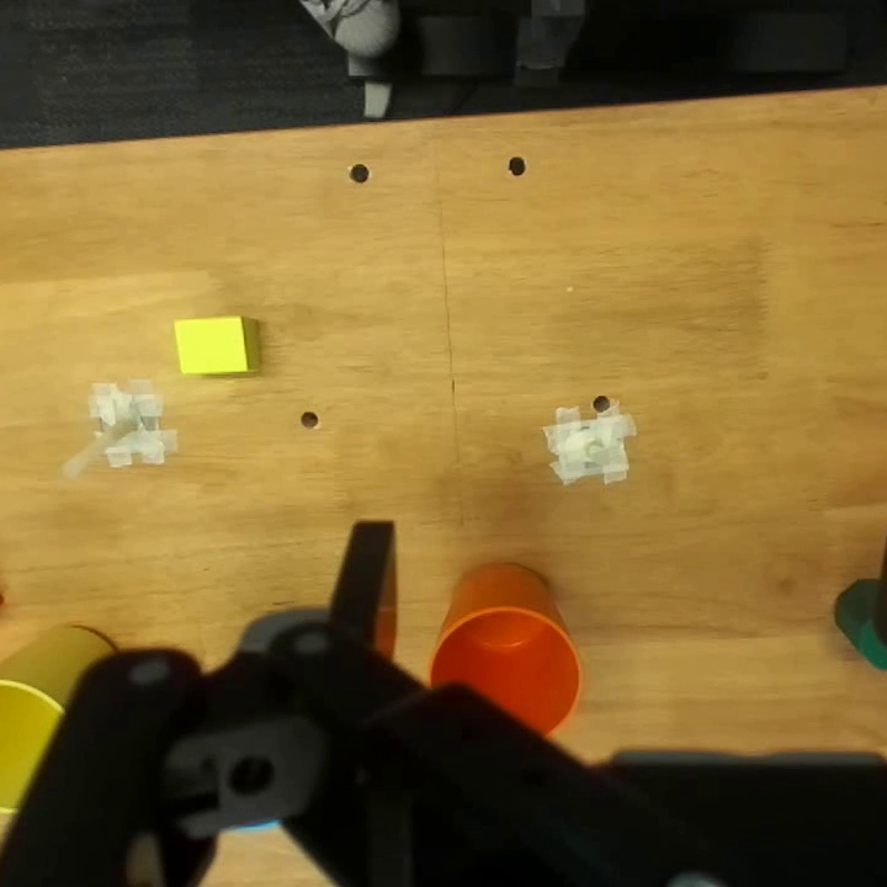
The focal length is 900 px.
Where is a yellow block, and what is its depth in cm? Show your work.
Position in the image: (218, 340)
Endpoints: (178, 348), (257, 343)
Size in pixels = sqrt((257 - 178)^2 + (348 - 343)^2) = 79 px
True size ≈ 4.0 cm
Distance = focal length * true size / size in pixels = 900 * 4.0 / 79 = 45.6 cm
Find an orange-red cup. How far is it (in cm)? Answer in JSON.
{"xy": [503, 651], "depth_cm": 52.7}
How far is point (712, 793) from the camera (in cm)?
9.1
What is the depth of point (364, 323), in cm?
48.3
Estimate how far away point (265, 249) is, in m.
0.474
